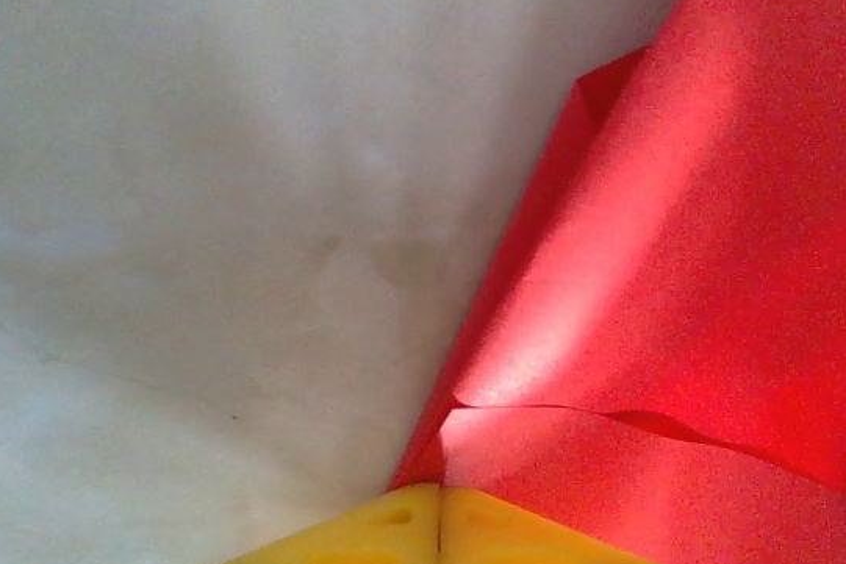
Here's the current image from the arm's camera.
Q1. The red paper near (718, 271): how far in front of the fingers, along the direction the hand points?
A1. 9mm

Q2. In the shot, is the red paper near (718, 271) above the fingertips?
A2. yes

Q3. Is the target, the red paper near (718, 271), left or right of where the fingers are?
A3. right

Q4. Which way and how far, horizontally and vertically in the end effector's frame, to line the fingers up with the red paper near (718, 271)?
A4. right: 39mm / up: 37mm

